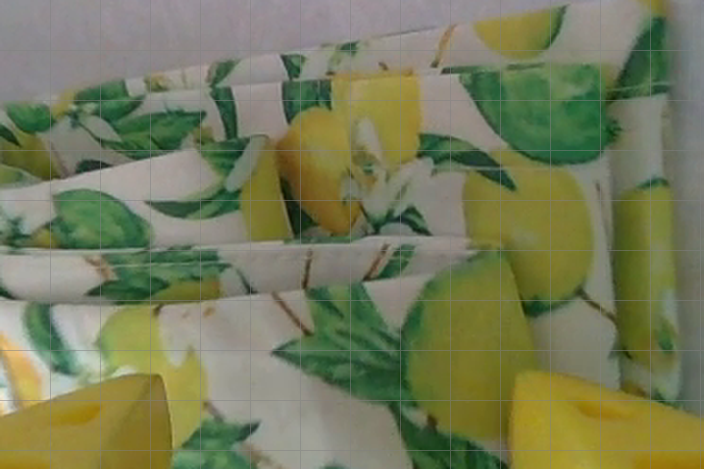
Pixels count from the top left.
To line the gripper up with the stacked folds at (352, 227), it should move 0.003 m right and 0.009 m up.
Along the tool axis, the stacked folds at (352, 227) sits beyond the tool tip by 0.029 m.
